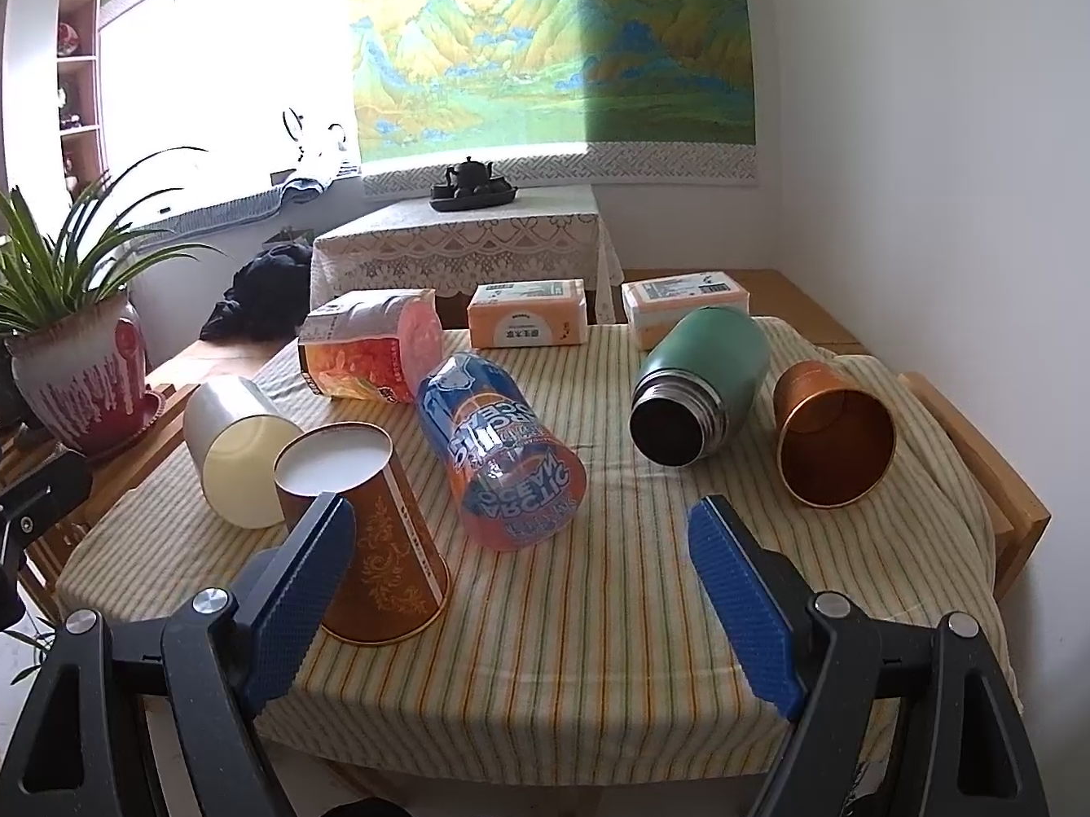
Which of the green flask or the orange paper cup at (x=371, y=541) could a straight wire from the camera reach using the shorter length? Format: JSON
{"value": "the orange paper cup"}
Would sliding the blue-orange bottle at (x=502, y=451) a little rightward in the image bring it nearer to the green flask? Format: JSON
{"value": "yes"}
After an up-down flip of the picture, where would the orange paper cup at (x=371, y=541) sit relative to the green flask: left or right? Format: JSON
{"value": "left"}
Taking x to grow rightward, would the offset dx = x_centre - x_object for the cream cup at (x=237, y=451) be positive or negative? Format: JSON
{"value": "positive"}
Would the claim 'the copper cup at (x=832, y=435) sits to the left of the orange paper cup at (x=371, y=541) from the camera's view' be a mistake? Format: JSON
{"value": "yes"}
